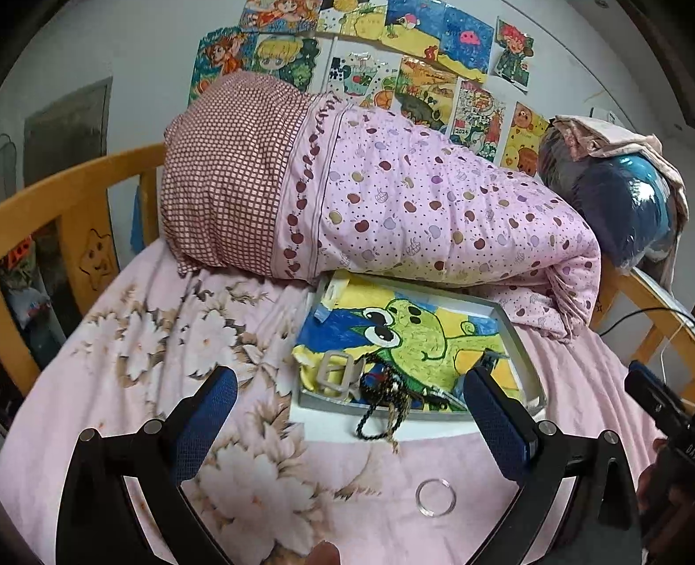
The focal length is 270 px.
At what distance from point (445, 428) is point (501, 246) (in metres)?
0.289

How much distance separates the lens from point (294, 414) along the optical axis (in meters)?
0.269

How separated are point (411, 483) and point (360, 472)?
0.180 feet

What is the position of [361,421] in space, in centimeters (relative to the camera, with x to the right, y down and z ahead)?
(1.5, 14.6, 25.9)

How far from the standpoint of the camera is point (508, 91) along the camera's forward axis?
33.91 inches

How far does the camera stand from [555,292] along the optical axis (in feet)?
1.527

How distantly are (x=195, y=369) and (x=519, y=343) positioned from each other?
1.620ft

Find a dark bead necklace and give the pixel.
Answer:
(384,411)

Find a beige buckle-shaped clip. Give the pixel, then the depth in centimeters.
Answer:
(335, 376), 29.7 centimeters

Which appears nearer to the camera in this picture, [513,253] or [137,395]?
[137,395]

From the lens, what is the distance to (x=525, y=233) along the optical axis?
378mm

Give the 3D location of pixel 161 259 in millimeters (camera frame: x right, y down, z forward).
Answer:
(-332, -44, 401)

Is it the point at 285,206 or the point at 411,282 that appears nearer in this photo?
the point at 285,206

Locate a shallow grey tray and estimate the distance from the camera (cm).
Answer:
[526,362], 36.3 cm

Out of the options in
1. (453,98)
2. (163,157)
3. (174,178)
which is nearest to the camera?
(174,178)

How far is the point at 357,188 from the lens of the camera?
39.9 centimetres

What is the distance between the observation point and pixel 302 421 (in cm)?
26.2

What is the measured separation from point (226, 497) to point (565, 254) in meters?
0.615

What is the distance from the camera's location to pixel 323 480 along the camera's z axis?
20.7 centimetres

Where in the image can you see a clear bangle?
(436, 498)

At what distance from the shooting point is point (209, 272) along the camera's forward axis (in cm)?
43.8
